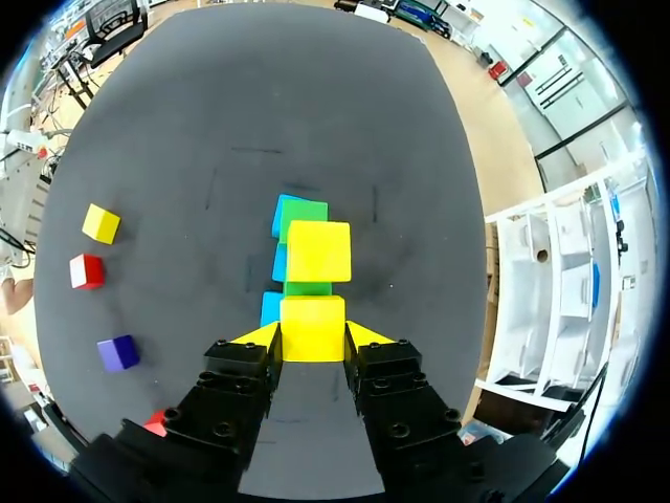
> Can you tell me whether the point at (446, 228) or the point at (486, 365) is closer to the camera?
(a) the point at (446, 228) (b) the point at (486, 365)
a
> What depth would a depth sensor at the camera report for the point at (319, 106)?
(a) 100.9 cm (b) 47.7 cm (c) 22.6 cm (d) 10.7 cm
c
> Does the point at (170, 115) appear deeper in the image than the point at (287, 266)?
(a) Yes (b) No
a
